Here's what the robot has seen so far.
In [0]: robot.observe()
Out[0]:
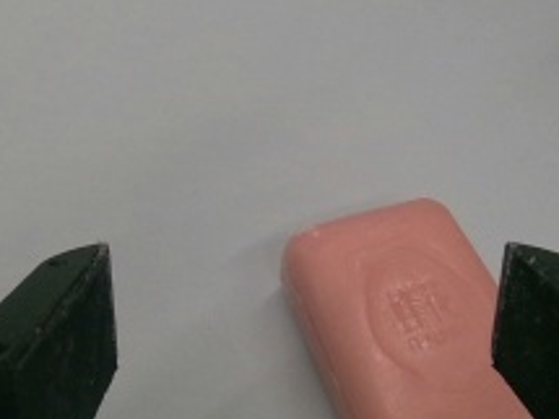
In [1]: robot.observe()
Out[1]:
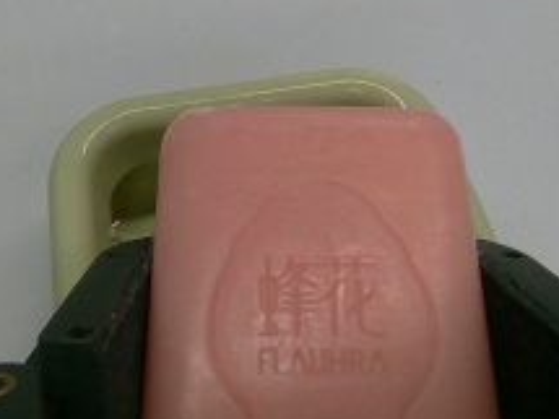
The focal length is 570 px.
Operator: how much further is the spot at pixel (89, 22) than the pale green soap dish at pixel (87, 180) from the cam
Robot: 6.1 centimeters
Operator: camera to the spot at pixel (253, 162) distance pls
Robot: 8.8 centimeters
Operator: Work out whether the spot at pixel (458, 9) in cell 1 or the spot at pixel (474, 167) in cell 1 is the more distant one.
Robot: The spot at pixel (458, 9) in cell 1
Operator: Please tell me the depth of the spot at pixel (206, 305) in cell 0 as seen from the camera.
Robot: 17.5 centimeters
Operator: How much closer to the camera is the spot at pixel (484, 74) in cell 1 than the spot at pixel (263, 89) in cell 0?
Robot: 6.1 centimeters
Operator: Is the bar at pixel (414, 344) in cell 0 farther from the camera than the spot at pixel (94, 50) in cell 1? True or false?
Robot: False
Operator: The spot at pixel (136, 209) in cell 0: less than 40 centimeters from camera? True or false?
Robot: True
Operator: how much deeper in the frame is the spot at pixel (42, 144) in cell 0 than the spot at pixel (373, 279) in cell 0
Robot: 5.4 centimeters
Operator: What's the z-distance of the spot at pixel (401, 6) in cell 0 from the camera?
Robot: 28.2 centimeters
